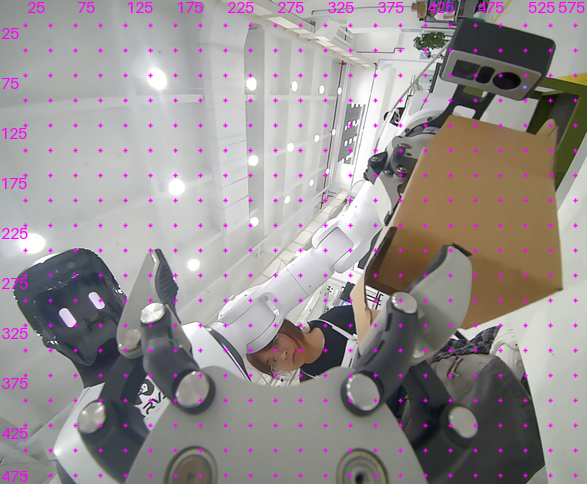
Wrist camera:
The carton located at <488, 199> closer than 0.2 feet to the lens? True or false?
False
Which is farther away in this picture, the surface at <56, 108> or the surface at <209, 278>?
surface at <209, 278>
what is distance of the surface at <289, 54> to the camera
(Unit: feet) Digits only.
15.7
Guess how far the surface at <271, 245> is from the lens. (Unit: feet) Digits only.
21.3
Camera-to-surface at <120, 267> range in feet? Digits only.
11.7
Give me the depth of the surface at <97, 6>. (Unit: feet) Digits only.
7.7
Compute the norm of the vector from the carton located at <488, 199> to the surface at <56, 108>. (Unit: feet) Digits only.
13.6
